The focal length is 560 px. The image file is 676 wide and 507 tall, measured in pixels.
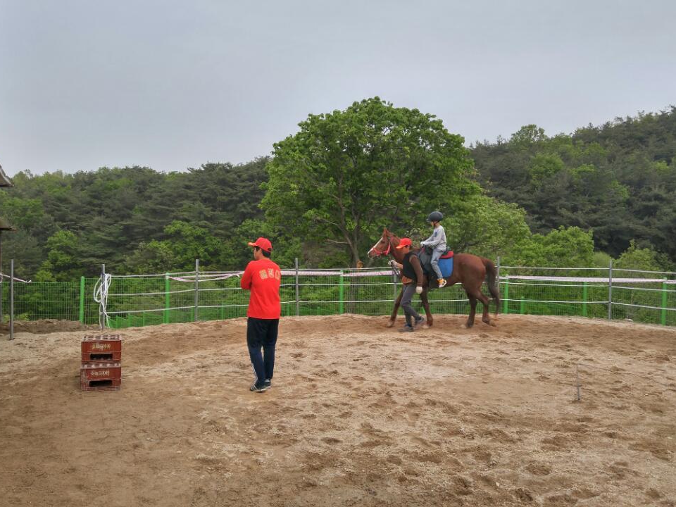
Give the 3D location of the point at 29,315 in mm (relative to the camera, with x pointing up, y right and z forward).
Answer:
(-1756, -8696, 15792)

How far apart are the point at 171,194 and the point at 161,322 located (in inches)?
1054

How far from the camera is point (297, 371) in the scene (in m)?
7.20

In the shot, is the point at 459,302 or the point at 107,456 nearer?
the point at 107,456

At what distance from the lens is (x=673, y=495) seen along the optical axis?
387 cm

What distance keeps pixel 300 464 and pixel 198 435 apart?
1.07 m

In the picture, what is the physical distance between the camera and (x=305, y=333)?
10.3 meters

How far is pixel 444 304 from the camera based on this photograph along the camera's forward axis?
53.6ft

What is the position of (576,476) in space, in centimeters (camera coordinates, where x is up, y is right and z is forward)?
(-163, 174, 415)

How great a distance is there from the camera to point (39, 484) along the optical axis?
3.84m

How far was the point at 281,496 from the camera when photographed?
377cm

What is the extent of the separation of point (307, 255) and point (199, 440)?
2235 centimetres

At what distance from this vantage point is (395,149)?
21582 millimetres

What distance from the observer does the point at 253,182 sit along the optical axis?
135 ft

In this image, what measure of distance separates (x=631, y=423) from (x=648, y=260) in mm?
32314

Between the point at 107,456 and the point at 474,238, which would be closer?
the point at 107,456

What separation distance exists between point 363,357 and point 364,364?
42 centimetres

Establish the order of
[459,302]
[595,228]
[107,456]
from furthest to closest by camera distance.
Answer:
[595,228]
[459,302]
[107,456]

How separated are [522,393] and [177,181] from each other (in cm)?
4113

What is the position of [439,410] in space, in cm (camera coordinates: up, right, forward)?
(-157, 101, 565)

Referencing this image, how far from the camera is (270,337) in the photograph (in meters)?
6.30

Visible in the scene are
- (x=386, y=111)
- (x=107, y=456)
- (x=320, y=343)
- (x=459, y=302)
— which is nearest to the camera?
(x=107, y=456)

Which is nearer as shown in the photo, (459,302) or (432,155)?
(459,302)
